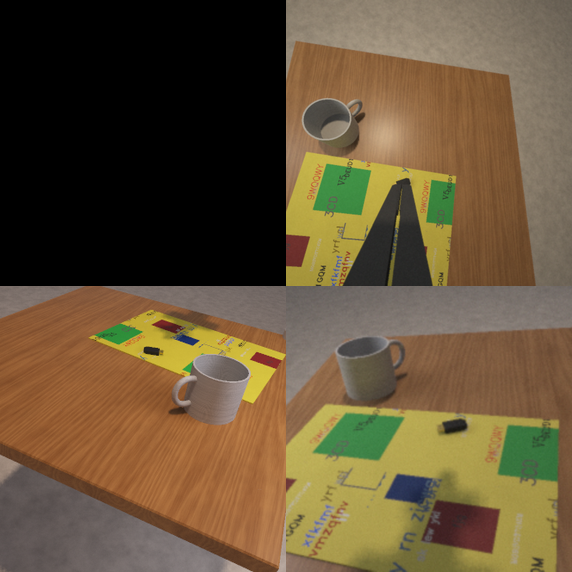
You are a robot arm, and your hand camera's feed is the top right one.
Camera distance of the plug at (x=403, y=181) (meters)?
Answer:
About 0.366 meters.
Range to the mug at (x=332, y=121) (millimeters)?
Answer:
About 361 millimeters.
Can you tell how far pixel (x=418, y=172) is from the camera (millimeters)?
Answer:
About 390 millimeters.
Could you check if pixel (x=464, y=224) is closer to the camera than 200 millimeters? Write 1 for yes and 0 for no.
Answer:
0
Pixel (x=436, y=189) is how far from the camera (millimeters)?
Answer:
About 392 millimeters.
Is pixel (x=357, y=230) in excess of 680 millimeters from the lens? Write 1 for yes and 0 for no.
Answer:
0
